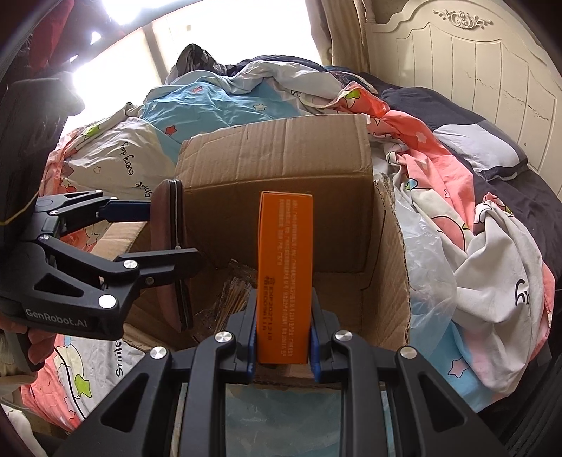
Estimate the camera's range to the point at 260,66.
44.9 cm.
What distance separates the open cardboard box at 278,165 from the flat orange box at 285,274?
14.3 cm.
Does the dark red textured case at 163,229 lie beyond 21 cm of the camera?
No.
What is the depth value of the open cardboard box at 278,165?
20.1 cm.
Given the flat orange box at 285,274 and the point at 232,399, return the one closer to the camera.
The flat orange box at 285,274.
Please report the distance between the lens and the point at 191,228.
28.0 cm.
